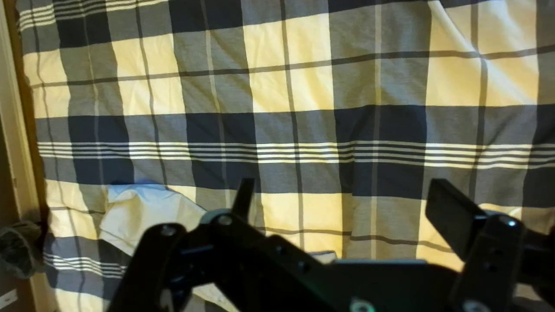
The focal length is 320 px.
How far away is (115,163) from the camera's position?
733 mm

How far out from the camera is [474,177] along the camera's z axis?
500mm

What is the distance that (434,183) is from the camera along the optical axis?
0.508 ft

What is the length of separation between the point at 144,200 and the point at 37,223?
1.481 metres

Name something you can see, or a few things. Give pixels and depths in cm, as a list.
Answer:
- folded sheet (147, 212): 69.9 cm

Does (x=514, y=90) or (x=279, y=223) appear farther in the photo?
(x=279, y=223)

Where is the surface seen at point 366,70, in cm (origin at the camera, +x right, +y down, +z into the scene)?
(14.2, -14.2, 52.1)

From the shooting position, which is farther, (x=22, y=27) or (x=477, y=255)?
(x=22, y=27)

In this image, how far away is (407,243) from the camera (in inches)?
21.98

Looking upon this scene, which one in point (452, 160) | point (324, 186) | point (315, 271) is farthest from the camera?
point (324, 186)

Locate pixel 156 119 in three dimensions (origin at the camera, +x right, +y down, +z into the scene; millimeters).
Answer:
(-263, -80, 681)

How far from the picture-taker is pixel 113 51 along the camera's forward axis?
68.4 cm

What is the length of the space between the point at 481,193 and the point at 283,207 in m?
0.338

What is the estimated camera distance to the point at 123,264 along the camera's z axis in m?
0.794

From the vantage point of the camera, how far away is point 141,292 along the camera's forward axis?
0.268 ft

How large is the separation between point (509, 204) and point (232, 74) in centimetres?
51.1

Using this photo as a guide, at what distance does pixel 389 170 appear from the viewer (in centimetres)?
54.4

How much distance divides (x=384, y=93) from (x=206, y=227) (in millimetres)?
465
